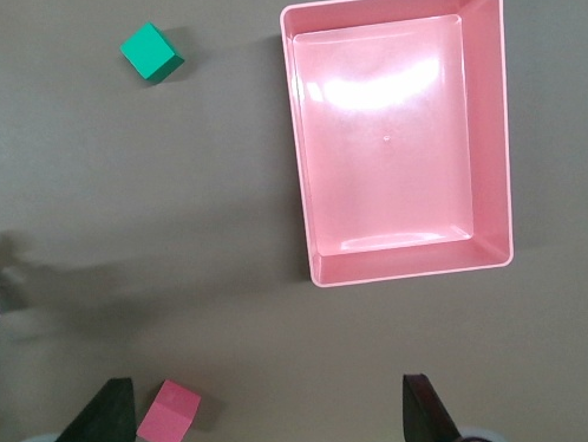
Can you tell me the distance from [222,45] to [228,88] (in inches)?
2.13

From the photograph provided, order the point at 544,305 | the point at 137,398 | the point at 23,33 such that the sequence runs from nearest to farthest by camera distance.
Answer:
the point at 23,33
the point at 544,305
the point at 137,398

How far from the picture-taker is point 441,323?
0.663 metres

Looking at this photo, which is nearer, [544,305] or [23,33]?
[23,33]

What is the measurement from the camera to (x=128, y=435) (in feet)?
0.479

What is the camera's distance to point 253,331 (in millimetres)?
673

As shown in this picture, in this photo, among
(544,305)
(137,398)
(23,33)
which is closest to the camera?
(23,33)

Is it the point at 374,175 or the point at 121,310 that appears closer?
the point at 374,175

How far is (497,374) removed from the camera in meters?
0.677

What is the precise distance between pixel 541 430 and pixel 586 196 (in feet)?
1.195

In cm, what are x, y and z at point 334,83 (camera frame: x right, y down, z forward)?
(5.4, -18.1, 59.8)

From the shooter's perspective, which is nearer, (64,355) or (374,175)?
(374,175)

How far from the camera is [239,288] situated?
660 mm

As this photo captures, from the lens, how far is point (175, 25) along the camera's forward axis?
58.8 centimetres

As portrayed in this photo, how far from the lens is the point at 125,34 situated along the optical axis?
0.592 meters

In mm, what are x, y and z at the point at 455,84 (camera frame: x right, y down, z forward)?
(212, -179, 594)

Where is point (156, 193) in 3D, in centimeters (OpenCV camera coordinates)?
(-19.0, -3.9, 63.4)

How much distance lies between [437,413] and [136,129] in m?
0.582

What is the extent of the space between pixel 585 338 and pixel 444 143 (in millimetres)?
360

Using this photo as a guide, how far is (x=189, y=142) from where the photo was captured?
2.031ft

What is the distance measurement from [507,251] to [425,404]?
18.81 inches

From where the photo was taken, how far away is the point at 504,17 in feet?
1.887

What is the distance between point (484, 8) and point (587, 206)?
0.309 m
